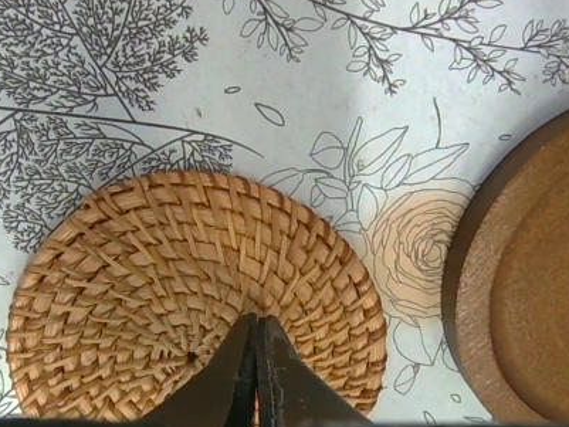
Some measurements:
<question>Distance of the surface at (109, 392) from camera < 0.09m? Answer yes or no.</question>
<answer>no</answer>
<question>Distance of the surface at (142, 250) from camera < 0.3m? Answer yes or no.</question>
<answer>yes</answer>
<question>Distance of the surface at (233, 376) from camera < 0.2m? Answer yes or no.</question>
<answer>yes</answer>
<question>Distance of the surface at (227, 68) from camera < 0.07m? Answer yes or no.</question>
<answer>no</answer>
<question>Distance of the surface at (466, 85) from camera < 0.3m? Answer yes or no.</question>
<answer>yes</answer>
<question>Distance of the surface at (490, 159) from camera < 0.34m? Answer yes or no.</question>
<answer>yes</answer>
